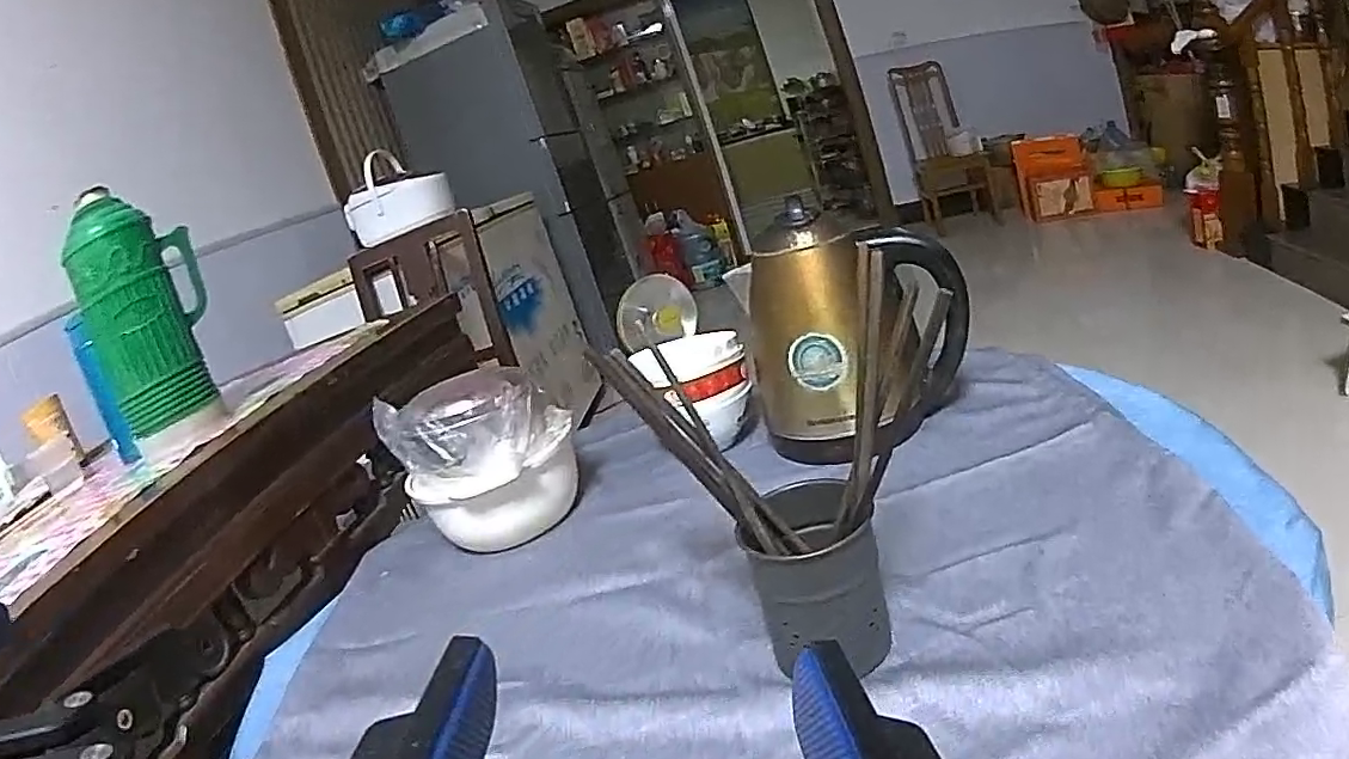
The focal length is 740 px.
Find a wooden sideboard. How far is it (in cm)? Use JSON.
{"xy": [263, 521], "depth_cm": 69.1}
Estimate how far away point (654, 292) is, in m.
2.78
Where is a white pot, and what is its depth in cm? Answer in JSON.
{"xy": [388, 208], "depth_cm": 193.2}
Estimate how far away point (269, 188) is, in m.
2.13
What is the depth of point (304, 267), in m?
2.27
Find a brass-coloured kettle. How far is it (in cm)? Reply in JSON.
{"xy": [807, 316], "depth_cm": 61.4}
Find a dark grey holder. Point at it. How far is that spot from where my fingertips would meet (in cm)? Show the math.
Where the fingertips would meet: at (642, 663), depth ≈ 12.9 cm
Dark grey holder: at (827, 597), depth ≈ 38.5 cm
Forward = object depth - fingertip depth = 38.5 - 12.9 = 25.6 cm
Right of the fingertips ≈ 10.2 cm
Down from the fingertips ≈ 3.7 cm
Straight-line distance = √(forward² + right² + down²) = √(25.6² + 10.2² + 3.7²) = 27.8 cm
